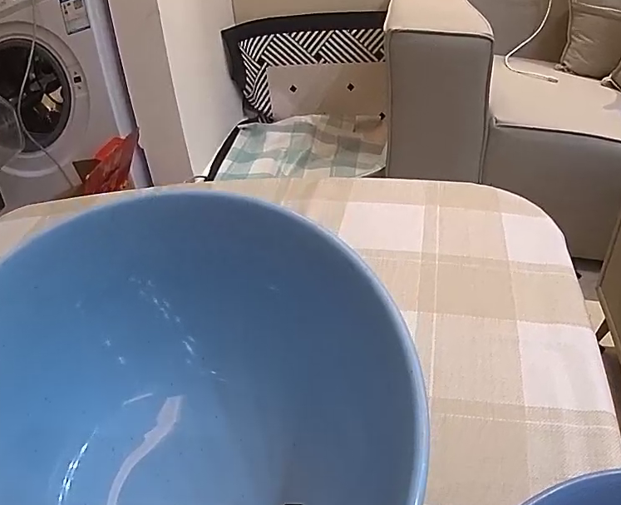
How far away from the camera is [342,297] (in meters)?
0.143

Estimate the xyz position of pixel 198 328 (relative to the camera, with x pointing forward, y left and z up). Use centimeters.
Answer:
(18.1, 4.1, -2.6)

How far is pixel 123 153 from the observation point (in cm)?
120.7

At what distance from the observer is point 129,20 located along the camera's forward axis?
111.4 cm

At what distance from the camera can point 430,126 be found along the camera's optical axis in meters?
0.935

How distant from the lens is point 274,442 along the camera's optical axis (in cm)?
16.3

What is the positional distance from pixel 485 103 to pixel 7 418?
35.83 inches

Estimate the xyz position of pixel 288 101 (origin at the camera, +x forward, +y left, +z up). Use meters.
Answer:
(1.743, 0.082, 0.540)

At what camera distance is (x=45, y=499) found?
15.7 centimetres

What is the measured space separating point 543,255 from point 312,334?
1.054ft

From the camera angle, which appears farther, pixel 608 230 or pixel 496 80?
pixel 496 80

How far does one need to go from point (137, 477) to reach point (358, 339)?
0.105m

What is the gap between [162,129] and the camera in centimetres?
129.4

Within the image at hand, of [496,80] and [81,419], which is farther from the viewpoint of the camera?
[496,80]

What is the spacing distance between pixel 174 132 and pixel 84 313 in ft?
3.968

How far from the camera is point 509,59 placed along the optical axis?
1260mm

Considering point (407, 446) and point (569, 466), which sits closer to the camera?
point (407, 446)
